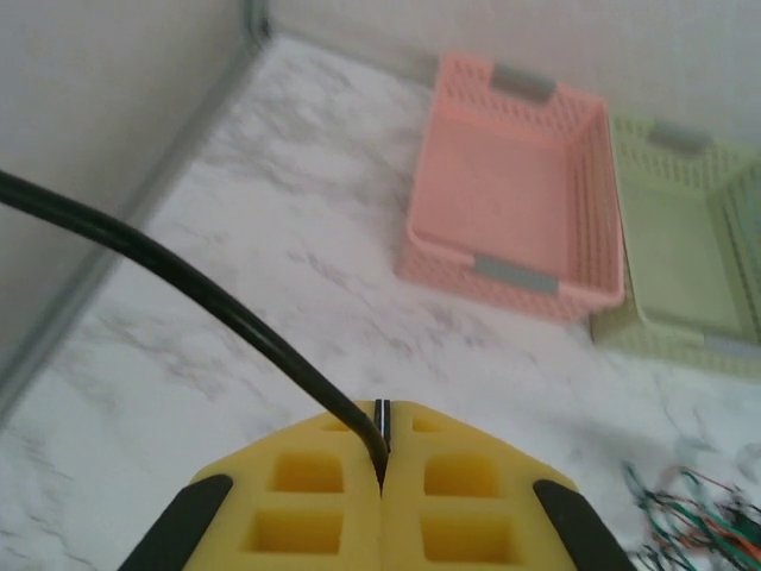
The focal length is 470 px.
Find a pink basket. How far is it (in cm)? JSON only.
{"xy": [514, 223], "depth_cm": 54.1}
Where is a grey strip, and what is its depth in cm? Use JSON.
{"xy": [492, 268], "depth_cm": 40.6}
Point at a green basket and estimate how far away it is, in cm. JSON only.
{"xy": [687, 184], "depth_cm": 61.5}
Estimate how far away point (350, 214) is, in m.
0.508
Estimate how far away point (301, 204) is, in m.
0.503
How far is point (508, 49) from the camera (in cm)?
59.8
